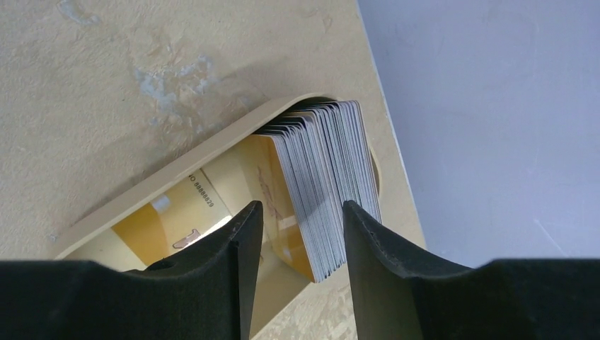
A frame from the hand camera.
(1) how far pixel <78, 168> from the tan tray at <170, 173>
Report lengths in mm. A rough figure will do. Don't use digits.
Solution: forty-five millimetres
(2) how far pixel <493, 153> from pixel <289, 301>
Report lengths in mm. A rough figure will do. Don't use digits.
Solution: two hundred fourteen millimetres
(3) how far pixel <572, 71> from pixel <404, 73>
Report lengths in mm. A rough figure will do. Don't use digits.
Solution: one hundred twenty-one millimetres
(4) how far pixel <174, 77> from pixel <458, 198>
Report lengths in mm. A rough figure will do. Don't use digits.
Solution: two hundred eighty-six millimetres
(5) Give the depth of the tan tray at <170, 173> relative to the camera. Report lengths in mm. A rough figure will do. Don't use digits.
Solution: one hundred fifty-four millimetres
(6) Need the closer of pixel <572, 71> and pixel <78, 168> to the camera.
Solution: pixel <78, 168>
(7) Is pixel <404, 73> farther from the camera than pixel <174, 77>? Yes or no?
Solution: yes
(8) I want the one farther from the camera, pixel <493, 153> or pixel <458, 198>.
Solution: pixel <458, 198>
